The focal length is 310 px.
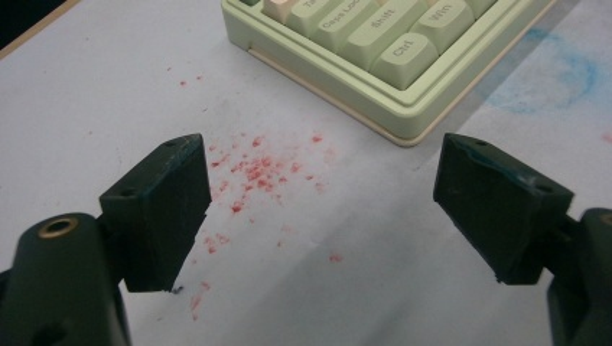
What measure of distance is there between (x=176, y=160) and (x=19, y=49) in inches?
13.98

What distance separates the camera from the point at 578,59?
5.17 inches

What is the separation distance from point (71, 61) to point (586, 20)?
1.152 ft

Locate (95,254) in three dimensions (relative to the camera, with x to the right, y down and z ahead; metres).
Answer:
(-0.041, 0.016, 0.061)

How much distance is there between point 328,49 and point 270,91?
4.6 cm

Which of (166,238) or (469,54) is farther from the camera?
(469,54)

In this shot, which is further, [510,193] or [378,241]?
[378,241]

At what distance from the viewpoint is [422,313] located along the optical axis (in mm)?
104

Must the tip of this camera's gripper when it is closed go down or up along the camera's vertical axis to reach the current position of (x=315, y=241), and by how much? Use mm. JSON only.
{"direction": "down", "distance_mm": 32}

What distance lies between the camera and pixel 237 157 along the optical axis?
161mm

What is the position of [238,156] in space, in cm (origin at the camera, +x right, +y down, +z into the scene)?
(-3.5, -0.9, 16.1)

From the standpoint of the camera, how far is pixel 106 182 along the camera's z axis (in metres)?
0.18

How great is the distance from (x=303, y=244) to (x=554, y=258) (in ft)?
0.27

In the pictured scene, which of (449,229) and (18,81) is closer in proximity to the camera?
(449,229)

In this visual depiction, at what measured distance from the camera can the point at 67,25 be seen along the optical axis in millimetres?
305

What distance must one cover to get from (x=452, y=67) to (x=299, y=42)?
7.0cm

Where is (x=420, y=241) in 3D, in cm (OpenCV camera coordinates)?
(4.2, 2.5, 11.6)

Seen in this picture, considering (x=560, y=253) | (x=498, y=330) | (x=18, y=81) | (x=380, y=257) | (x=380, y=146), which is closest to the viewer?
(x=560, y=253)

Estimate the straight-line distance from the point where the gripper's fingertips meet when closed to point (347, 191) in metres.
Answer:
0.03

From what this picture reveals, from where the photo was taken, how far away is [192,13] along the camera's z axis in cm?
24.5

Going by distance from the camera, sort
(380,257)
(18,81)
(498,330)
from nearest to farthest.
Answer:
1. (498,330)
2. (380,257)
3. (18,81)

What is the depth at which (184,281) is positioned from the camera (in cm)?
13.5

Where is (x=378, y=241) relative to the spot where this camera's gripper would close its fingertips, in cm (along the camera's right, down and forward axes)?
(2.3, 3.1, 1.2)

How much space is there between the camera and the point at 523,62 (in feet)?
0.45

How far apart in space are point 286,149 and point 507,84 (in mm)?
103

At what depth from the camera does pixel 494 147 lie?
0.09 meters

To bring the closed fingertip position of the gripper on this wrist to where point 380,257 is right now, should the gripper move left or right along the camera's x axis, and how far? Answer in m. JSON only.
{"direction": "right", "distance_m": 0.023}
